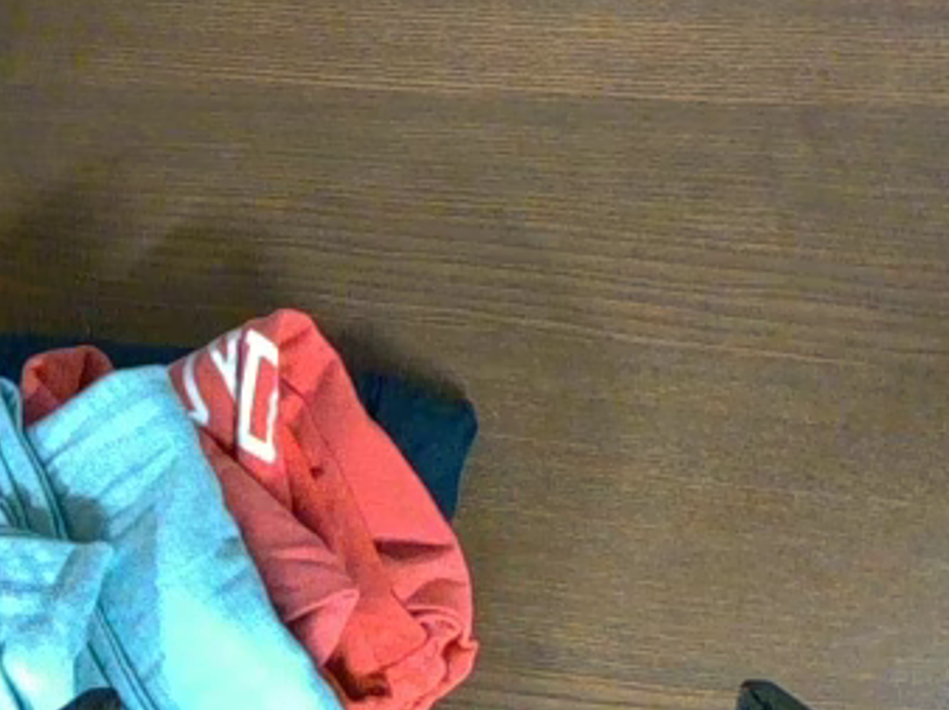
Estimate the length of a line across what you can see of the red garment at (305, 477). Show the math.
Actual size ≈ 15.2 cm
Opposite edges: (218, 340), (442, 693)
Size in pixels = √((442 − 218)² + (693 − 340)²) = 418 px
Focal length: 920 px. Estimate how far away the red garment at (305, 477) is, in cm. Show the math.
Depth = focal length × actual size ÷ size in pixels = 920 × 15.2 ÷ 418 = 33.5 cm
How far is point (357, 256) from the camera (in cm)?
40.6
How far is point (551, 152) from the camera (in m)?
0.391
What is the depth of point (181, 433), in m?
0.288
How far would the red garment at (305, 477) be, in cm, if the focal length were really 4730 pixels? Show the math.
Depth = focal length × actual size ÷ size in pixels = 4730 × 15.2 ÷ 418 = 172.0 cm
